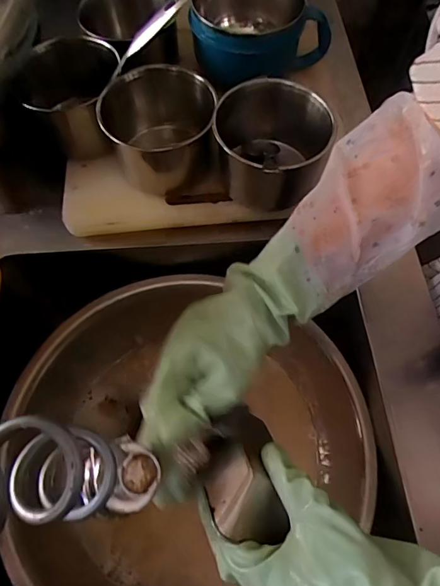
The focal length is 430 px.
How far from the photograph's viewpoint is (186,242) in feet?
1.639

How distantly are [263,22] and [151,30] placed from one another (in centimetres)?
20.7

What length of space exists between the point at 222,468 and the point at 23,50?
46.9 centimetres

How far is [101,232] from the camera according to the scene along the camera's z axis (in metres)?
0.486

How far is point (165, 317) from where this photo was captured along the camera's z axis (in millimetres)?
591

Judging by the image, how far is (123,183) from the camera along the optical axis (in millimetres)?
502

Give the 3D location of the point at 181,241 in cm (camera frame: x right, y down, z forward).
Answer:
(-4.4, -6.0, 49.9)

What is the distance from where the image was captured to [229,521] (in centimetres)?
28.7

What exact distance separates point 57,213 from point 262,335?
1.055 ft

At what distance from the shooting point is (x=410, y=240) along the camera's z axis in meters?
0.348

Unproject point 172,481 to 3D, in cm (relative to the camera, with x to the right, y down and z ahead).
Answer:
(-3.6, 14.1, 32.2)

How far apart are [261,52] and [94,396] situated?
48.1 centimetres

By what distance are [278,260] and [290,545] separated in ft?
0.639

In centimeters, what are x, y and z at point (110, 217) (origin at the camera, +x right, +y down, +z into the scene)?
(-12.2, -8.4, 47.9)

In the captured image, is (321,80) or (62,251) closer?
(62,251)

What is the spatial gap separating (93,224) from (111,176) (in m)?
0.067

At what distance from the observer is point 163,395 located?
1.027 ft

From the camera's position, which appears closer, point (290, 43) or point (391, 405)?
point (391, 405)

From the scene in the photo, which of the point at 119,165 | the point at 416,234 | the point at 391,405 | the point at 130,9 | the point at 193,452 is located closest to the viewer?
the point at 193,452

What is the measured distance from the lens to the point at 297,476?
1.005 feet

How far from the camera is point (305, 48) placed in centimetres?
57.1

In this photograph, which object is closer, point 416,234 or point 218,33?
point 416,234

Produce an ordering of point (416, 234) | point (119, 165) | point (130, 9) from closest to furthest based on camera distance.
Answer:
point (416, 234) → point (119, 165) → point (130, 9)
